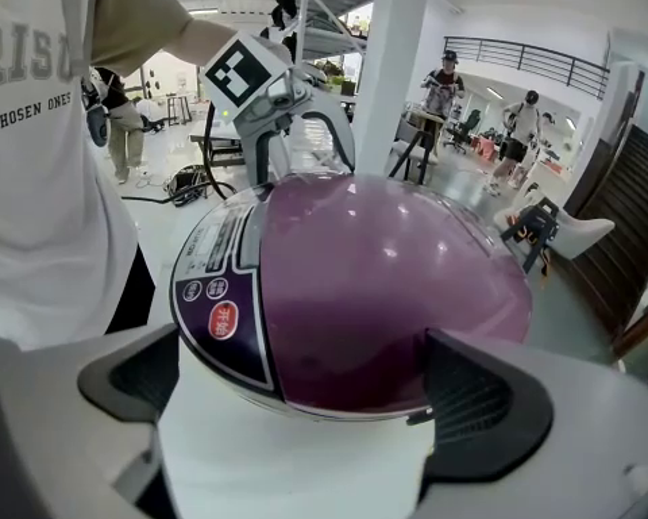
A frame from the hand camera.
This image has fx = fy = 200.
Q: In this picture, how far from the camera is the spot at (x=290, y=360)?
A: 9.9 centimetres
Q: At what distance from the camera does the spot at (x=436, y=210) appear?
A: 13.8 centimetres
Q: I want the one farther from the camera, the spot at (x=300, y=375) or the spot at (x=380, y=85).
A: the spot at (x=380, y=85)
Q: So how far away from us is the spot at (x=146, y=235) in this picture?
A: 141.5 centimetres
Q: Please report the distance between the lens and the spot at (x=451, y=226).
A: 13.0 centimetres
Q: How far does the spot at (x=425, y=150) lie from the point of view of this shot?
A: 128.1 centimetres
